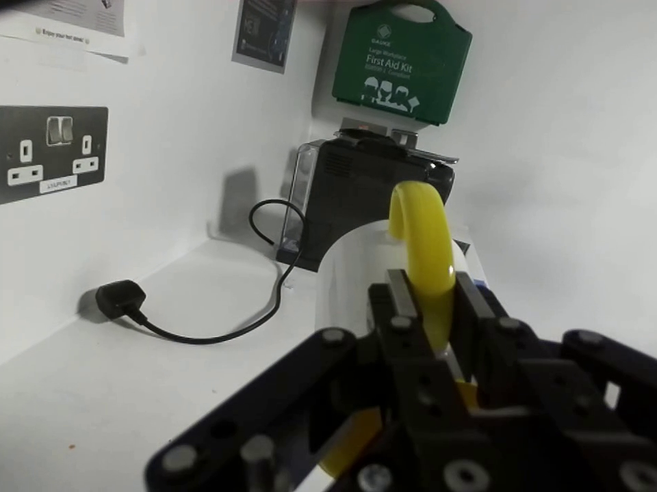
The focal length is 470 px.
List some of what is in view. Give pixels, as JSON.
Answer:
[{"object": "white mug", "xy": [349, 276]}]

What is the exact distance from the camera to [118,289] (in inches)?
22.23

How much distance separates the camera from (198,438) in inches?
3.46

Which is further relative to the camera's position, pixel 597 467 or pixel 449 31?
pixel 449 31

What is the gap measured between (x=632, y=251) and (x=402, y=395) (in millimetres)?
1579

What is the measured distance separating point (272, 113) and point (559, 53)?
82.2 centimetres

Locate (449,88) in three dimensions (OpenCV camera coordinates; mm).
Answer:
(342, -444, 1312)

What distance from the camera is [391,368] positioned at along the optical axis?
0.336 feet

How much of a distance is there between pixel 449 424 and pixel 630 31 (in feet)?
4.978

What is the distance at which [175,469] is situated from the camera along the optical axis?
0.264 feet

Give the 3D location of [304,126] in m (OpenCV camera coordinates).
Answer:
(-0.071, -0.364, 1.420)

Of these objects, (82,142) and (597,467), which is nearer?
(597,467)

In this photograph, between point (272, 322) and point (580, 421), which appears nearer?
point (580, 421)

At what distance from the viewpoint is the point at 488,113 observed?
4.484 feet

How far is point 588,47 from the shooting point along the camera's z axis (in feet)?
4.152

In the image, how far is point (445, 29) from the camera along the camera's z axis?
1266 millimetres

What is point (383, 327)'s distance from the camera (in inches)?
4.84

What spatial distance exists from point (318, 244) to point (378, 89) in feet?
2.244
